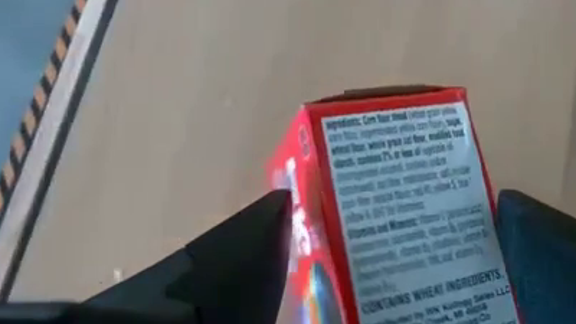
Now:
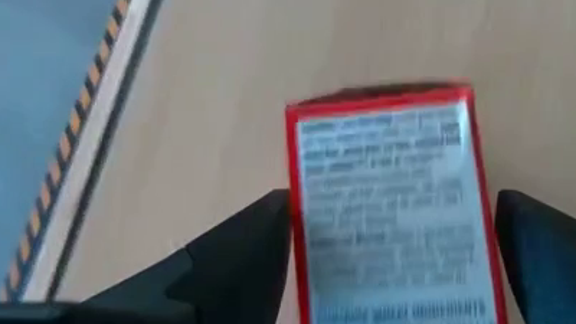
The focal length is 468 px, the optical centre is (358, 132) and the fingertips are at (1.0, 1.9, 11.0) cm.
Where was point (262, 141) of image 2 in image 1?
[218, 156]
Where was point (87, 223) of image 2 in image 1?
[38, 230]
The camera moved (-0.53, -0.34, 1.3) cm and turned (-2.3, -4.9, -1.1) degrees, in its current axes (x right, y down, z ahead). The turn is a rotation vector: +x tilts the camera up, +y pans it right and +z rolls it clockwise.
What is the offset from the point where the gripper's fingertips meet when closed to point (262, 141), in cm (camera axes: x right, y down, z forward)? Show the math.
Same point in image 1: (218, 156)
Lens distortion: small
Without the rotation = (218, 156) rotated by (2.3, 4.9, 1.1) degrees = (261, 135)
Parallax in y = 135 - 141 = -6 px, too small to triangulate
Depth by eye ≈ 17.5 cm
Right of the camera = (x - centre x) · depth / focal length = (262 - 358) · 17.5 / 468 = -3.6 cm
Down from the camera = (y - centre y) · depth / focal length = (141 - 132) · 17.5 / 468 = 0.3 cm
From the fingertips = (right, down, depth) - fingertips = (-3.6, 0.3, 17.5) - (1.0, 1.9, 11.0) = (-4.6, -1.6, 6.5) cm
If I closed now, would that point be between the fingertips? no
